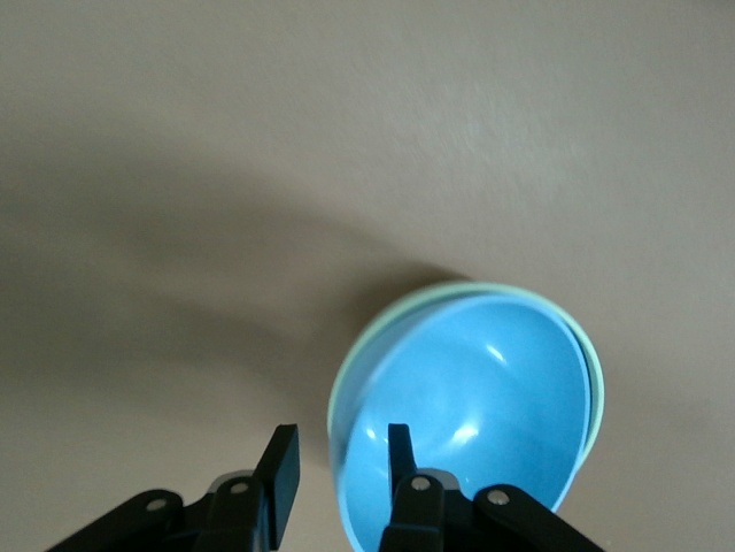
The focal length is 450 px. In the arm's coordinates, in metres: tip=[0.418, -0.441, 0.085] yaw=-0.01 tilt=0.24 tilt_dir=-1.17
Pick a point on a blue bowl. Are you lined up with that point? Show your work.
Blue bowl: at (484, 373)
Spot straight below the gripper: (341, 428)
Error right in the picture ≈ 0.081 m
Error up in the picture ≈ -0.017 m, ignoring height (the point only appears above the landing spot because of the viewpoint)
Picture right, in the arm's axes = (cos(yaw), sin(yaw)) = (cos(-0.01), sin(-0.01)) = (1.000, -0.010)
Picture up, in the arm's axes = (-sin(yaw), cos(yaw)) = (0.010, 1.000)
Move = error right × picture right + error up × picture up = 0.081 × (1.000, -0.010) + (-0.017) × (0.010, 1.000) = (0.081, -0.018) m
Target = tip + move = (0.418, -0.441) + (0.081, -0.018) = (0.499, -0.459) m
Distance to move = √(0.081² + (-0.018)²) = 0.083 m
Lined up (within 0.02 m)? 0.083 ≥ 0.02, so no
